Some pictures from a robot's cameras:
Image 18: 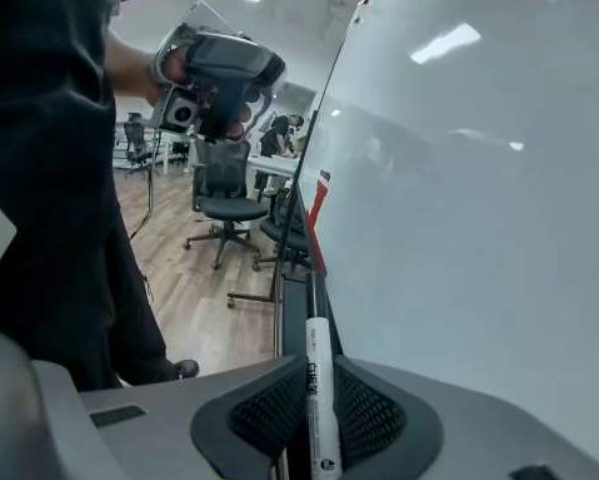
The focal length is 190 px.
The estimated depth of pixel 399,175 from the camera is 129mm.
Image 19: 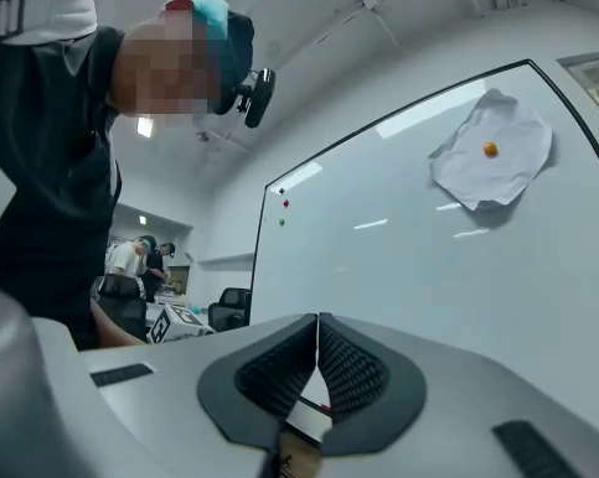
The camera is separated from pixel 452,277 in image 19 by 303mm.
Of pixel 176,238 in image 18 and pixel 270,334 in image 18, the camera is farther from pixel 176,238 in image 18.
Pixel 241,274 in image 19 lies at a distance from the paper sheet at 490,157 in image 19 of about 2234mm.
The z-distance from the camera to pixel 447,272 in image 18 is 73mm.
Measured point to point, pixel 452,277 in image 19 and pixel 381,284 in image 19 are 166mm apart.
